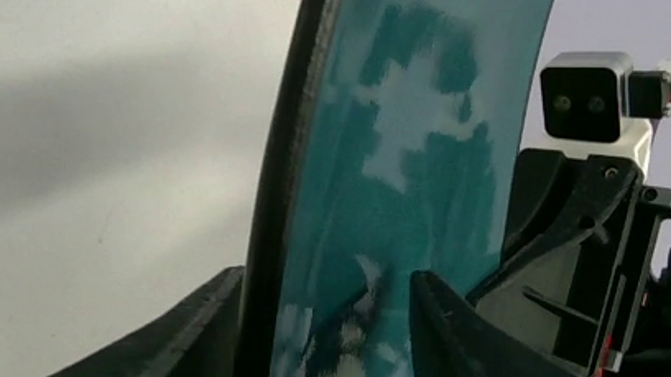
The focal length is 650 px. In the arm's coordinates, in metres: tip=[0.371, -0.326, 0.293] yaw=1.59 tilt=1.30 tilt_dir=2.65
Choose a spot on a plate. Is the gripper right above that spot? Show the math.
Plate: at (387, 214)
Spot straight below the gripper: (331, 279)
Error right in the picture ≈ 0.001 m
Error up in the picture ≈ 0.014 m
Picture right, in the arm's axes = (cos(yaw), sin(yaw)) = (cos(1.59), sin(1.59)) = (-0.019, 1.000)
Picture up, in the arm's axes = (-sin(yaw), cos(yaw)) = (-1.000, -0.019)
Move = error right * picture right + error up * picture up = 0.001 * (-0.019, 1.000) + 0.014 * (-1.000, -0.019) = (-0.014, 0.001) m
Target = tip + move = (0.371, -0.326) + (-0.014, 0.001) = (0.357, -0.325) m
Distance to move = sqrt((-0.014)^2 + 0.001^2) = 0.014 m
Lined up (within 0.02 m)? 0.014 < 0.02, so yes
